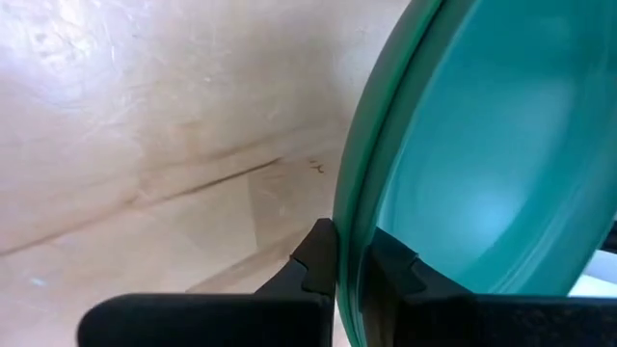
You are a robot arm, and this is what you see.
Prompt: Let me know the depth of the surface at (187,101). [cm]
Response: The depth of the surface at (187,101) is 11.9 cm.

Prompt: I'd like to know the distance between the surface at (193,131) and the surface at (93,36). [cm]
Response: The 3D distance between the surface at (193,131) and the surface at (93,36) comes to 4.3 cm.

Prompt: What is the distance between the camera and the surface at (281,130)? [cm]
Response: The distance from the camera to the surface at (281,130) is 15.6 cm.

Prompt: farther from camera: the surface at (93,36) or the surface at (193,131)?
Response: Of the two, the surface at (93,36) and the surface at (193,131), the farther is the surface at (193,131).

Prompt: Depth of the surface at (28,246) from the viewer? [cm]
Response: The z-distance from the camera to the surface at (28,246) is 9.2 cm.

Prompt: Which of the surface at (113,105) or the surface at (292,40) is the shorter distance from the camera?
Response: From the camera's viewpoint, the closer of the surface at (113,105) and the surface at (292,40) is the surface at (113,105).

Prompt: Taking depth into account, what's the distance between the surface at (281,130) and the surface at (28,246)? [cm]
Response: Taking depth into account, the surface at (281,130) and the surface at (28,246) are 10.4 cm apart.

